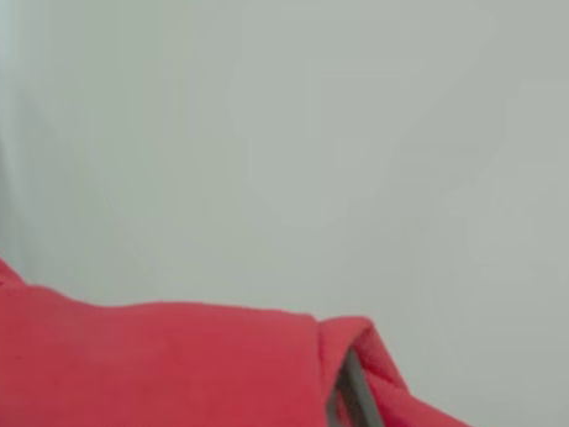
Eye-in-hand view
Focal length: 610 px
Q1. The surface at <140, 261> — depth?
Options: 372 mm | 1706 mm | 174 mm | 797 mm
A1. 797 mm

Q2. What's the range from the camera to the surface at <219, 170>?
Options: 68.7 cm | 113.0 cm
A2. 68.7 cm

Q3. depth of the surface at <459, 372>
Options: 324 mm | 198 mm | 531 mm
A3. 531 mm

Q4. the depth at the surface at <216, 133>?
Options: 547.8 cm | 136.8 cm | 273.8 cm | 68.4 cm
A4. 68.4 cm

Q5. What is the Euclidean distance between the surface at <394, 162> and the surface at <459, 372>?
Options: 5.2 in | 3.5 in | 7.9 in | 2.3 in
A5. 7.9 in

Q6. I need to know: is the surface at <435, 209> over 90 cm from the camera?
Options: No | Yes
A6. No

